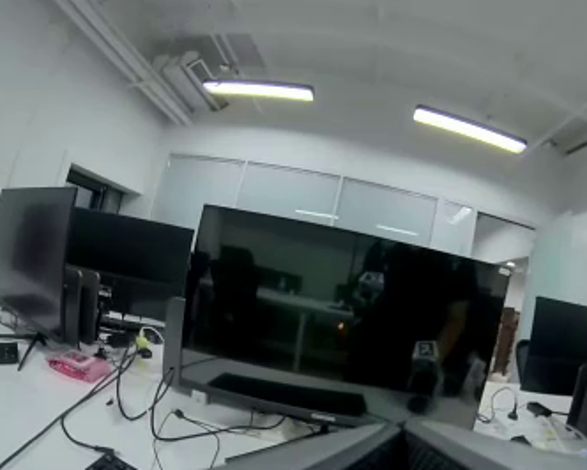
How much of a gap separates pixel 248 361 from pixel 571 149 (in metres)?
4.33

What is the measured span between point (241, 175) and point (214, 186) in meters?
0.35

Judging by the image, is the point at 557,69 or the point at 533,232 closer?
the point at 557,69

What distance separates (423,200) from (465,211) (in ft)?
1.75

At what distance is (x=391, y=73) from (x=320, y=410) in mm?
3387

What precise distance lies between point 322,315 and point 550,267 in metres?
3.02

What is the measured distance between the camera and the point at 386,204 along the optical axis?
2.90m

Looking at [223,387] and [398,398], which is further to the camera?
[223,387]

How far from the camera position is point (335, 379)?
1.420ft

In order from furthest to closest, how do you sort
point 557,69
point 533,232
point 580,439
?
point 533,232 > point 557,69 > point 580,439

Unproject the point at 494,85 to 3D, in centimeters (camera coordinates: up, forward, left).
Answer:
(176.0, 223.3, -195.2)

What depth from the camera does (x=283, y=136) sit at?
10.948ft

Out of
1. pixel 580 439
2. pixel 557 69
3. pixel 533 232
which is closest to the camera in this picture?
pixel 580 439

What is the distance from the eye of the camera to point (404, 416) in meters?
0.39

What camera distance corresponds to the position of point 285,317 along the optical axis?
473 millimetres

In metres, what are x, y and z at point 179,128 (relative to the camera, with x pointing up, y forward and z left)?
(1.446, 3.747, 1.573)

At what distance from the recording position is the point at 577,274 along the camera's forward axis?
1.73 metres

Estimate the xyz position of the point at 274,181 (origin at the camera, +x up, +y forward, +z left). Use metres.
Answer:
(0.621, 3.246, 0.221)

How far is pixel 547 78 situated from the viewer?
175.7 cm

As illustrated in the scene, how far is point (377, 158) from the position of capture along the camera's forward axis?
9.879 ft

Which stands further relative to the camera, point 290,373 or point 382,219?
point 382,219

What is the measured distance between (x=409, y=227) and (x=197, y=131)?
2.96 metres

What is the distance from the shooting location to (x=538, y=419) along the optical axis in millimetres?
452
